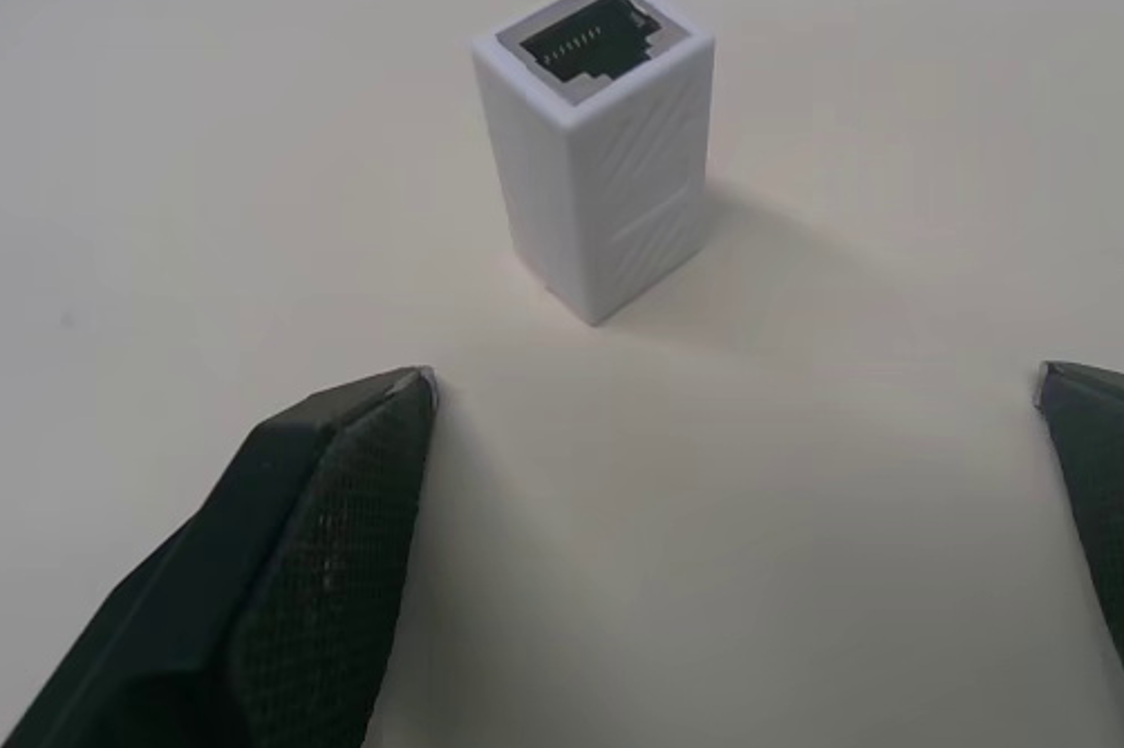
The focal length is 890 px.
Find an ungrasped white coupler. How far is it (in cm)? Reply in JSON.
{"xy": [596, 144], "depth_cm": 8.9}
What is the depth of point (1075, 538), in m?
0.097
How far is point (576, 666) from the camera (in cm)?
8.9
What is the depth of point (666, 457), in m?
0.102
